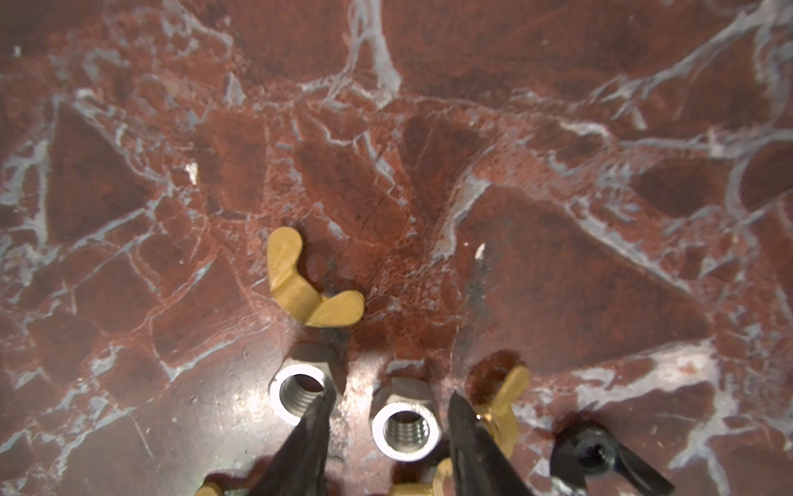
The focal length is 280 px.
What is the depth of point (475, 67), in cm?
8.6
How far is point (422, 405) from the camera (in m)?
0.096
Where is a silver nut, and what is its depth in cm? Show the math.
Location: (411, 443)
Endpoints: (371, 425), (436, 413)
Size in the image = sqrt((436 - 371)^2 + (425 - 413)^2) = 66 px
True size ≈ 2.4 cm
Depth = focal length * true size / size in the image = 280 * 2.4 / 66 = 10.2 cm
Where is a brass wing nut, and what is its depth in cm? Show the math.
Location: (318, 311)
Endpoints: (267, 248), (347, 326)
Size in the image = sqrt((347 - 267)^2 + (326 - 248)^2) = 112 px
True size ≈ 3.7 cm
Depth = focal length * true size / size in the image = 280 * 3.7 / 112 = 9.2 cm
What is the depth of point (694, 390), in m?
0.105
